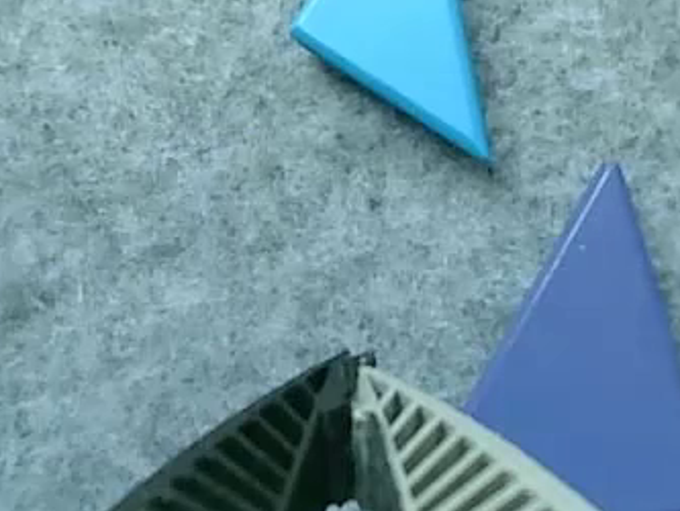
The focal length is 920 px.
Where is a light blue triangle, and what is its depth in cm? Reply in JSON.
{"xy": [397, 15], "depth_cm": 12.8}
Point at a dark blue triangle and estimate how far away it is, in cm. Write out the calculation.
Location: (601, 362)
Endpoints: (469, 397), (672, 333)
Apparent size = sqrt((672 - 469)^2 + (397 - 333)^2) = 213 px
Physical size: about 2.7 cm
Distance from the camera = focal length * physical size / apparent size = 920 * 2.7 / 213 = 11.7 cm
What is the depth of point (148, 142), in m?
0.14
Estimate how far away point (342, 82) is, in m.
0.14
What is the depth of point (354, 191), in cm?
13.7
